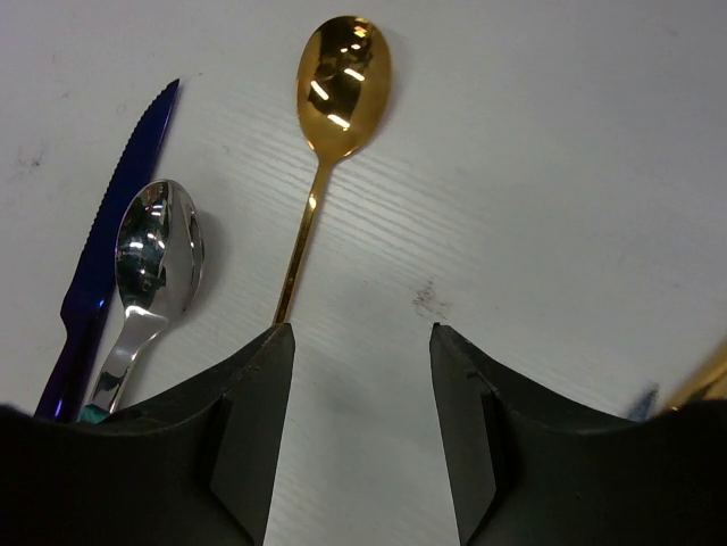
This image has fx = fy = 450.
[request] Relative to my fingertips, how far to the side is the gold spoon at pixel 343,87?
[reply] left 7 mm
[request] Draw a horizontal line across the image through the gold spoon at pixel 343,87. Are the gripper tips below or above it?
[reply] below
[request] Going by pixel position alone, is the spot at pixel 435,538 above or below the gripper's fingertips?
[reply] below
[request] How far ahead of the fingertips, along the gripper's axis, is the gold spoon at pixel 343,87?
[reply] 86 mm
